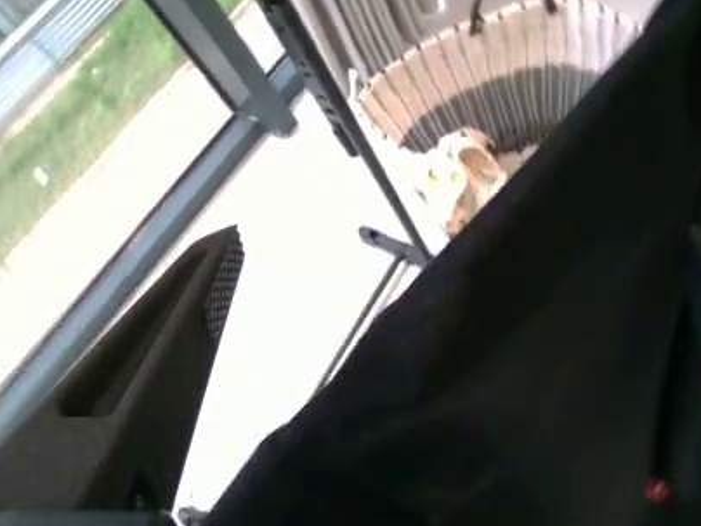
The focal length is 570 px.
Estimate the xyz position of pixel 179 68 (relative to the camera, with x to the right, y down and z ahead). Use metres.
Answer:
(-0.413, -0.473, 1.408)

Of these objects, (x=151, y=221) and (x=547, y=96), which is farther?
(x=151, y=221)

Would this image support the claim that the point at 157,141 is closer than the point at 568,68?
No

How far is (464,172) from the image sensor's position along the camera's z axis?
737 mm

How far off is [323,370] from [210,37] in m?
0.792

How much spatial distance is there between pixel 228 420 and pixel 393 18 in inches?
43.22

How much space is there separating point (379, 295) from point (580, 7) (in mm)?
691

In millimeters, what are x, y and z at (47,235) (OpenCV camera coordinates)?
(-680, -63, 1338)

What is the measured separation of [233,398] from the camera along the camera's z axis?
1.244 metres

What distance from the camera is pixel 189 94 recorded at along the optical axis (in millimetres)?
1459

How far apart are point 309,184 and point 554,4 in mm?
737

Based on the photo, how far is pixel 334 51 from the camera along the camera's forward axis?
1.435 meters

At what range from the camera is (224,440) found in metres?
1.208

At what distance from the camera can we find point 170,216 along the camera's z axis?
1.472 m

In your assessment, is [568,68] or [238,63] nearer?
[568,68]

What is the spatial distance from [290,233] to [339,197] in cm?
14.9

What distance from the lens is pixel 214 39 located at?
51.52 inches

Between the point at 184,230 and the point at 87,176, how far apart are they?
254mm

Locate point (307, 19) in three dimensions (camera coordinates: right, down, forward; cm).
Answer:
(-10.0, -58.0, 135.1)

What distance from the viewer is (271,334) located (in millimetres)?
1287

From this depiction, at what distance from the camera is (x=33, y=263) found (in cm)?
134.1
